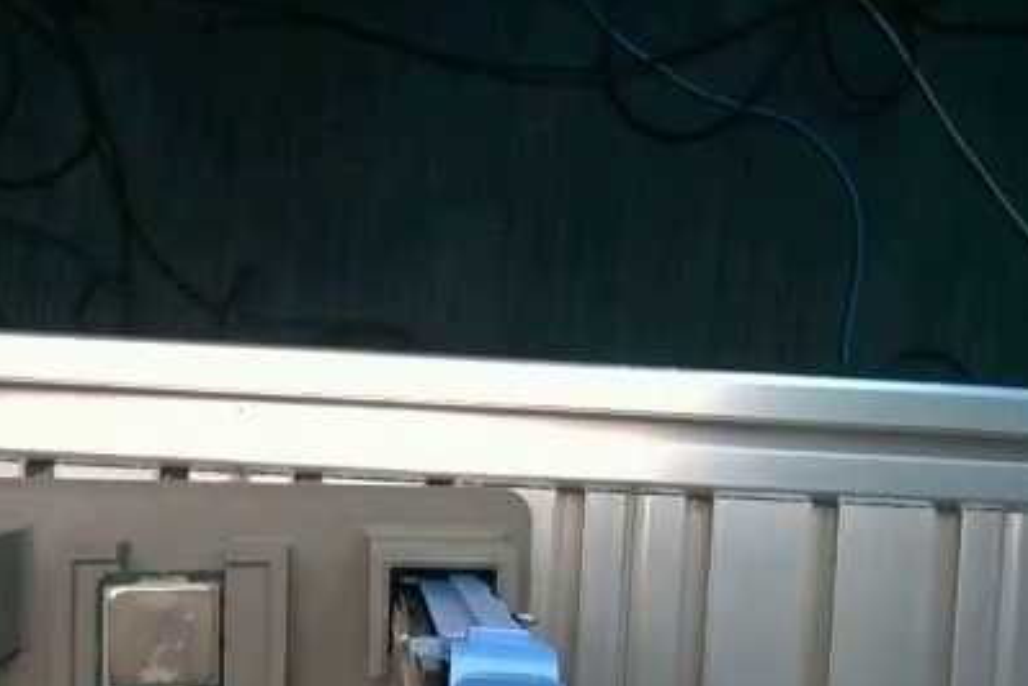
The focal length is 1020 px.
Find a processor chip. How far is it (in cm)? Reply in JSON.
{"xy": [163, 620], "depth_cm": 28.7}
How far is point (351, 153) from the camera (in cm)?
112.0
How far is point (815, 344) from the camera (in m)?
1.152
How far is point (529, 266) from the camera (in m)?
1.133
